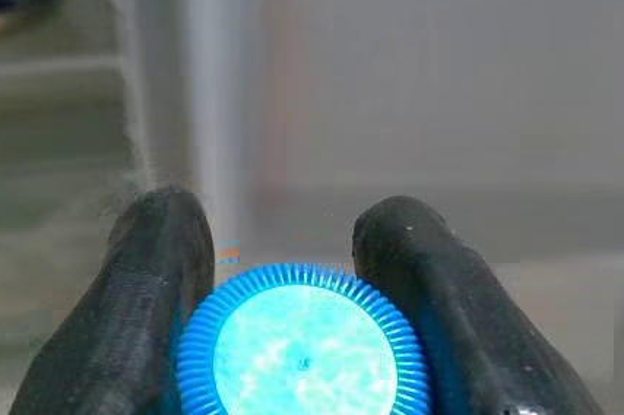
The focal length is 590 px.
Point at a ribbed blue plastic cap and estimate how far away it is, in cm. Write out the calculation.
Pixel: (303, 379)
Edges: (181, 403), (428, 403)
Apparent size = 428 - 181 = 247 px
Actual size ≈ 2.8 cm
Distance = focal length * actual size / apparent size = 590 * 2.8 / 247 = 6.7 cm
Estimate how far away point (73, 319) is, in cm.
6.7
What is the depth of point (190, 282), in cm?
8.0
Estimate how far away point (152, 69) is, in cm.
32.8
